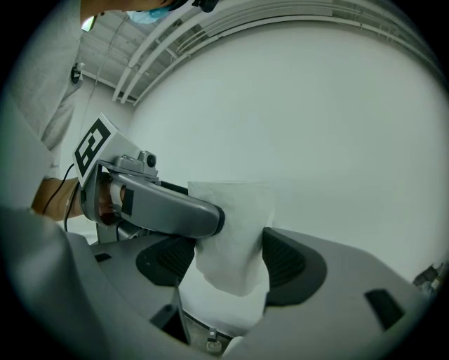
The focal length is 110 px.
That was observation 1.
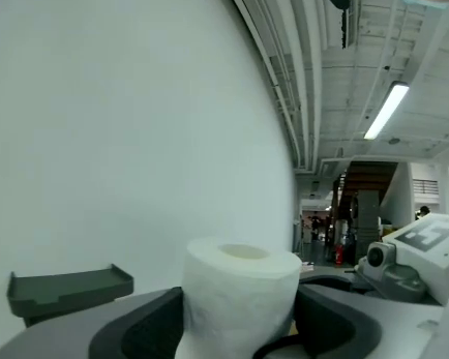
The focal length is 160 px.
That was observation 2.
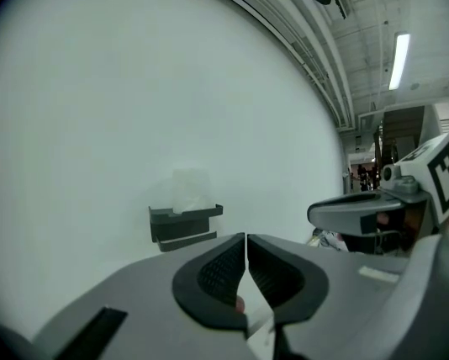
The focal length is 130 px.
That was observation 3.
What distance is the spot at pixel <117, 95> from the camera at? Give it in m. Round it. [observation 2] 0.28 metres
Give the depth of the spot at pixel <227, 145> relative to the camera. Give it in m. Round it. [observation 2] 0.70 metres
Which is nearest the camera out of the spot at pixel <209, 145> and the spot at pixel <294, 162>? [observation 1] The spot at pixel <294, 162>
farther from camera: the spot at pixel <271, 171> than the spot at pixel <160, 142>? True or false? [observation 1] False
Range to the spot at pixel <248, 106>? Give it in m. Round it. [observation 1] 0.43 metres
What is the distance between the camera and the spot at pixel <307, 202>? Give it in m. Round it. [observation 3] 0.91 metres
